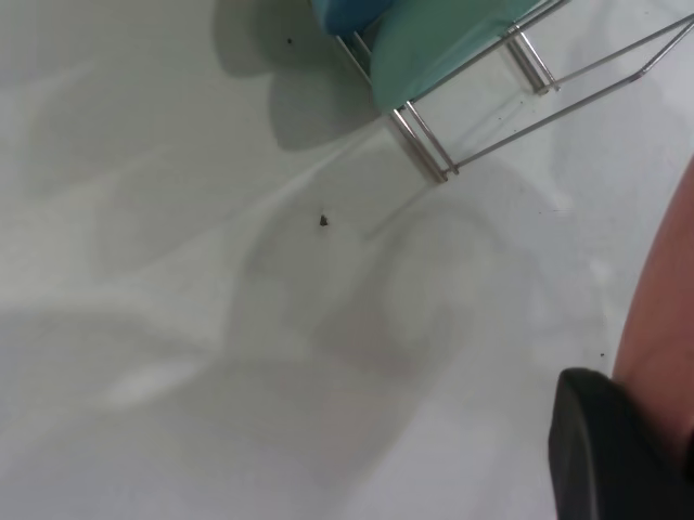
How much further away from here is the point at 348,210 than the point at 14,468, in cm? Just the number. 6.5
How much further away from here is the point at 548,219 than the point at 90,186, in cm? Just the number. 9.6
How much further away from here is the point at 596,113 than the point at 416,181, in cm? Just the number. 5.8
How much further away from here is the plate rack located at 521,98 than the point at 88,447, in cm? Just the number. 10.6
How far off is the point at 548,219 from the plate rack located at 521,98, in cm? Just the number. 6.3
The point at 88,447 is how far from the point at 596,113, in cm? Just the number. 29.4
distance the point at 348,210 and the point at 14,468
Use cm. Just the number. 15.5
